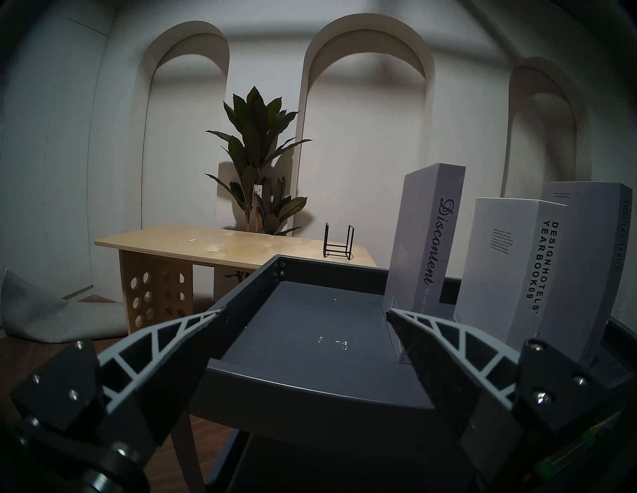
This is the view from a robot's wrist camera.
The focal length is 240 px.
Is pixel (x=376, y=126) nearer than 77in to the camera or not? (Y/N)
Y

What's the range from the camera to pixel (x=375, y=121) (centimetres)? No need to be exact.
Its depth is about 154cm.

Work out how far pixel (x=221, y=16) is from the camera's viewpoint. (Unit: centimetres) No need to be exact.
133cm, roughly.

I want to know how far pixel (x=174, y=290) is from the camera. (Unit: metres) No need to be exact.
Roughly 1.23m.

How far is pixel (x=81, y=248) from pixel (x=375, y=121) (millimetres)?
I get 2469mm.

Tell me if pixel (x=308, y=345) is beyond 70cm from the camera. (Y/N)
N

